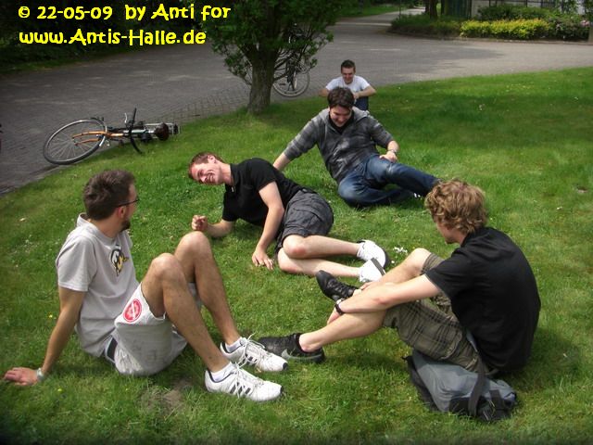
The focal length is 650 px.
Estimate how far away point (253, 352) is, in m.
2.711
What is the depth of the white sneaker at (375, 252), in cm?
385.6
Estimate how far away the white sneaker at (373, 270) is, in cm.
364.7
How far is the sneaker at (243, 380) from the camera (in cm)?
256.7
